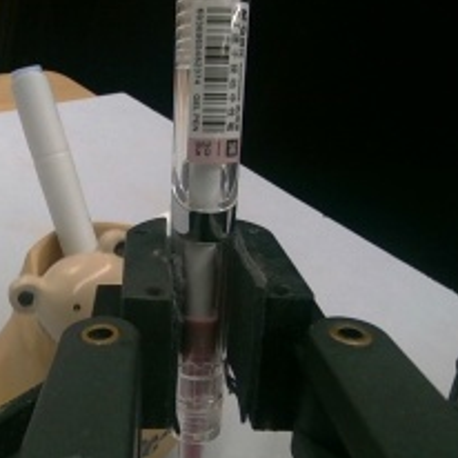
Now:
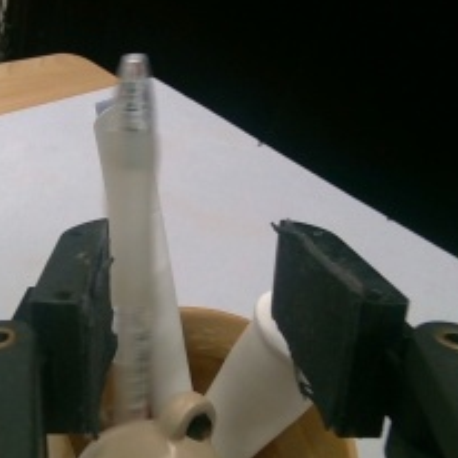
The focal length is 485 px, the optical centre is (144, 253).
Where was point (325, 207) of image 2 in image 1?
[269, 204]
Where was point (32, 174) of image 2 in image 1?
[15, 161]
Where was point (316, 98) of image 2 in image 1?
[277, 125]
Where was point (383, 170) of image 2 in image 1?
[336, 190]
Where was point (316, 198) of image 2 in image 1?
[262, 197]
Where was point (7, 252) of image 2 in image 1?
out of view
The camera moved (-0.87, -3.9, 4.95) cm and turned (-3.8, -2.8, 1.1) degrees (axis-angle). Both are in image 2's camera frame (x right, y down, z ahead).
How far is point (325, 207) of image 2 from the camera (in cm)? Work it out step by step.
In image 1: (269, 204)
Lens distortion: small
Without the rotation = (269, 204) rotated by (3.8, 2.8, -1.1) degrees = (295, 168)
Parallax in y = 168 − 207 = -39 px
Pixels from centre = 168 − 253 = -85 px
Depth = (focal length × move down − pixels from centre × move ahead) ÷ parallax = (485 × (-3.9) − (-85) × 4.95) ÷ (-39) = (-1891.5 − (-420.75)) ÷ (-39) = -1470.75 ÷ (-39) = 37.7 cm
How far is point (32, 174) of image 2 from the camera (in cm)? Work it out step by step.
In image 1: (15, 161)
Lens distortion: small
Without the rotation = (15, 161) rotated by (3.8, 2.8, -1.1) degrees = (36, 131)
Parallax in y = 131 − 174 = -43 px
Pixels from centre = 131 − 253 = -122 px
Depth = (focal length × move down − pixels from centre × move ahead) ÷ parallax = (485 × (-3.9) − (-122) × 4.95) ÷ (-43) = (-1891.5 − (-603.9)) ÷ (-43) = -1287.6 ÷ (-43) = 29.9 cm
